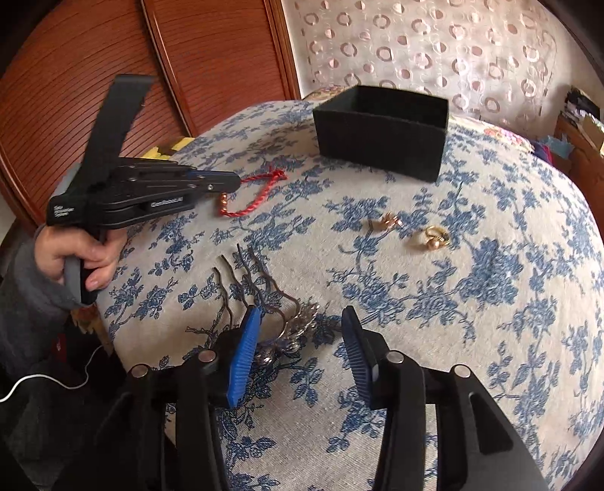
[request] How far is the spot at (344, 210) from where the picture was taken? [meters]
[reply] 0.183 m
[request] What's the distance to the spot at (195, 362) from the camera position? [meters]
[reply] 0.069 m
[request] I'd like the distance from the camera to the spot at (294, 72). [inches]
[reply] 70.9 in
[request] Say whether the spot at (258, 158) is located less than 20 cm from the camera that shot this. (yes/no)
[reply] no
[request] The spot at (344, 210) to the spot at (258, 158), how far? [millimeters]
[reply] 144 mm
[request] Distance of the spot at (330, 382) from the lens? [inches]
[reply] 4.3 in
